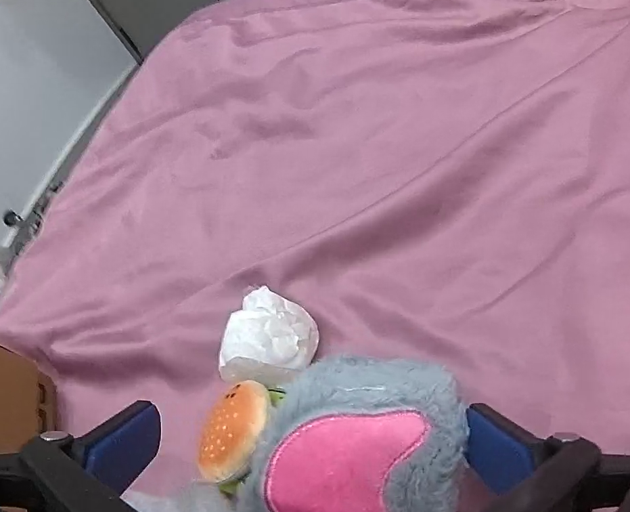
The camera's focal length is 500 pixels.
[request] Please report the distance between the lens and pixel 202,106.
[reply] 0.398 m
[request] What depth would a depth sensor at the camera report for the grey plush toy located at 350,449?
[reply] 0.141 m
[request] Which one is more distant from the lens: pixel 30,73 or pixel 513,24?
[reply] Pixel 30,73
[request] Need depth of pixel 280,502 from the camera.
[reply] 0.138 m
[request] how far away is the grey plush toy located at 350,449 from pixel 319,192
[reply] 0.184 m
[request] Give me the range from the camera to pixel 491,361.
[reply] 0.205 m
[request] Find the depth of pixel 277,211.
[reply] 0.305 m
